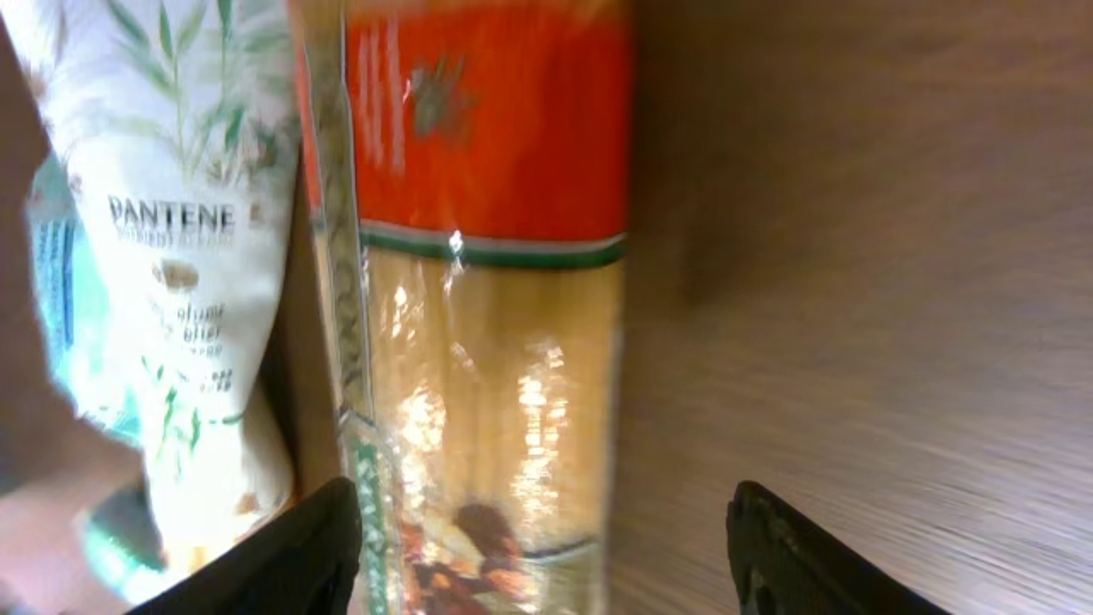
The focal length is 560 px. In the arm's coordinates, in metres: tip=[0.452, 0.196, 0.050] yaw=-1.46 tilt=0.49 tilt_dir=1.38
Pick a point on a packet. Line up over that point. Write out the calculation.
Packet: at (465, 93)
Going straight down, the gripper lands at: (641, 386)
Offset right in the image ≈ -0.026 m
Offset up in the image ≈ 0.069 m
Image right, in the arm's axes = (cos(yaw), sin(yaw)) = (cos(-1.46), sin(-1.46)) = (0.111, -0.994)
Image up, in the arm's axes = (-sin(yaw), cos(yaw)) = (0.994, 0.111)
Move = offset right × image right + offset up × image up = -0.026 × (0.111, -0.994) + 0.069 × (0.994, 0.111) = (0.066, 0.034) m
New position = tip + move = (0.452, 0.196) + (0.066, 0.034) = (0.518, 0.230) m
Distance to move = √(0.066² + 0.034²) = 0.074 m
Already lined up (within 0.02 m)? 0.074 ≥ 0.02, so no
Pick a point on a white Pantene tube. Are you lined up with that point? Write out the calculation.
White Pantene tube: at (157, 76)
Going straight down, the gripper lands at: (641, 386)
Offset right in the image ≈ -0.125 m
Offset up in the image ≈ 0.077 m
Image right, in the arm's axes = (cos(yaw), sin(yaw)) = (cos(-1.46), sin(-1.46)) = (0.111, -0.994)
Image up, in the arm's axes = (-sin(yaw), cos(yaw)) = (0.994, 0.111)
Move = offset right × image right + offset up × image up = -0.125 × (0.111, -0.994) + 0.077 × (0.994, 0.111) = (0.063, 0.133) m
New position = tip + move = (0.452, 0.196) + (0.063, 0.133) = (0.515, 0.329) m
Distance to move = √(0.063² + 0.133²) = 0.147 m
Lined up (within 0.02 m)? 0.147 ≥ 0.02, so no
